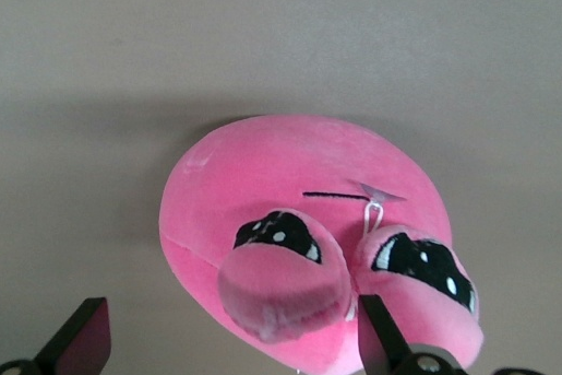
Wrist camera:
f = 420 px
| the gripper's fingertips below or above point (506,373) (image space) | above |
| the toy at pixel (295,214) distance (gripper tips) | 4.5 cm |
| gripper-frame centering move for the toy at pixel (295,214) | right 2.5 cm / up 2.8 cm |
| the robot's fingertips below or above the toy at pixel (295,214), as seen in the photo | below |
